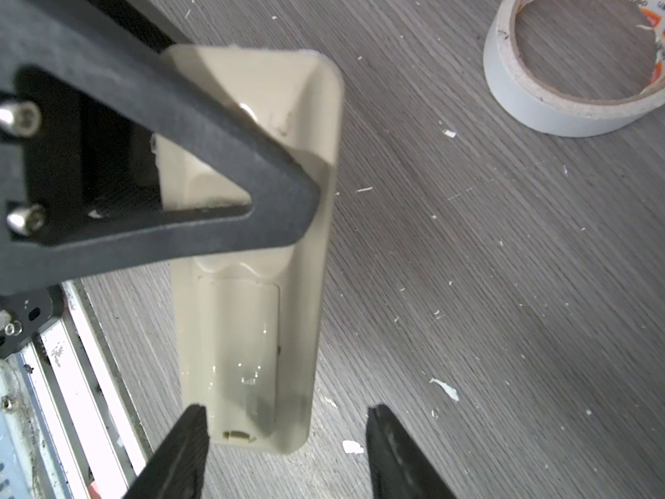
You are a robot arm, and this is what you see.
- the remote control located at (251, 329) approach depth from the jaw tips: 15 millimeters
